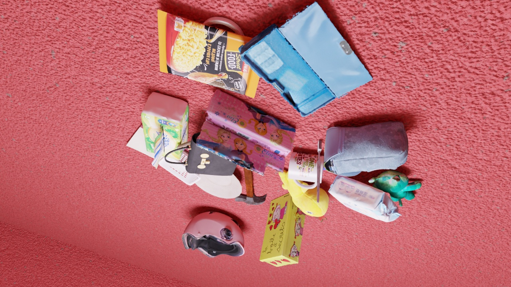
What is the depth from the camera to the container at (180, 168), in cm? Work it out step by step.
Edges: (162, 158), (196, 182)
Physical size across the view ~ 13.0 cm
Size in the image = sqrt((196 - 162)**2 + (182 - 158)**2) = 42 px
Focal length ~ 370 px
Distance from the camera = focal length * physical size / size in the image = 370 * 13.0 / 42 = 114.5 cm
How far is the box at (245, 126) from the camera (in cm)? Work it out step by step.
Edges: (206, 111), (291, 151)
Physical size across the view ~ 22.5 cm
Size in the image = sqrt((291 - 206)**2 + (151 - 111)**2) = 94 px
Distance from the camera = focal length * physical size / size in the image = 370 * 22.5 / 94 = 88.6 cm
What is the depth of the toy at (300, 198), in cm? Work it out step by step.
Edges: (278, 174), (328, 198)
Physical size across the view ~ 17.1 cm
Size in the image = sqrt((328 - 278)**2 + (198 - 174)**2) = 55 px
Distance from the camera = focal length * physical size / size in the image = 370 * 17.1 / 55 = 115.0 cm
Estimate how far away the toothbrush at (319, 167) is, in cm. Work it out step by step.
Edges: (319, 139), (317, 202)
Physical size across the view ~ 15.5 cm
Size in the image = sqrt((319 - 317)**2 + (202 - 139)**2) = 63 px
Distance from the camera = focal length * physical size / size in the image = 370 * 15.5 / 63 = 91.0 cm
